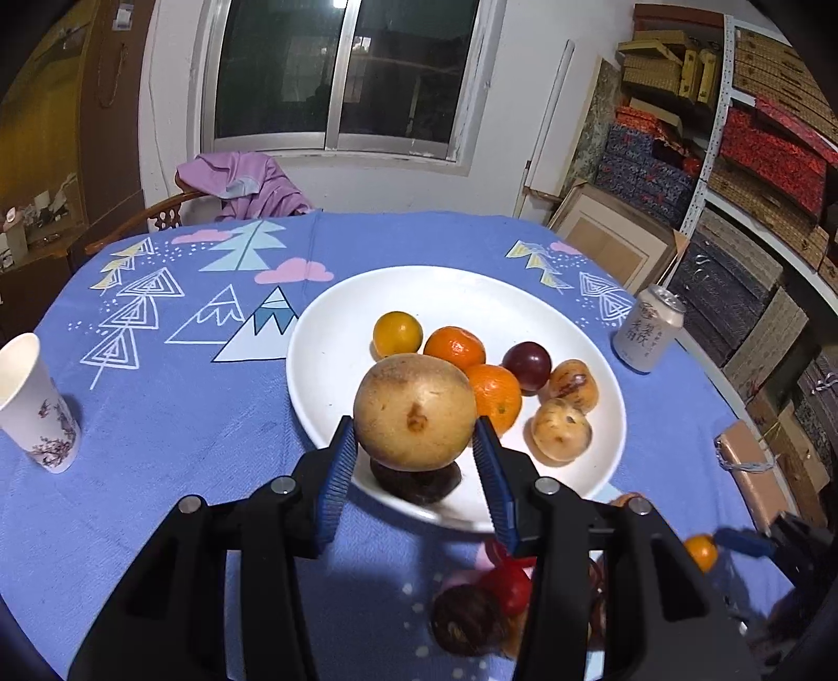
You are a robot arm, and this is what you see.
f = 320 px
If only the right half of the picture were blacked out, would the purple garment seen at (249,183) be mostly blacked out too?
A. no
B. yes
A
If the purple garment seen at (249,183) were pushed a little toward the right edge of the frame, would it get farther from the centre?
A. no
B. yes
A
